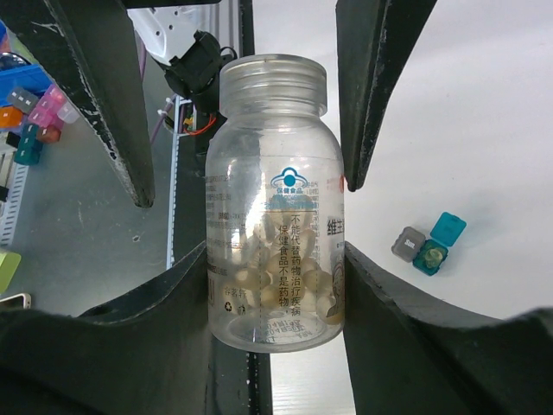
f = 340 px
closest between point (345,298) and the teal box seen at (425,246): Point (345,298)
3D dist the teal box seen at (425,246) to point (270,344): 14.0 inches
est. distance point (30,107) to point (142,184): 29.6 inches
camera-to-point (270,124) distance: 4.4 inches
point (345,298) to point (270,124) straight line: 2.7 inches
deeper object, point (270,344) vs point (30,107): Point (30,107)
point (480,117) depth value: 18.3 inches
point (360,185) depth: 5.4 inches
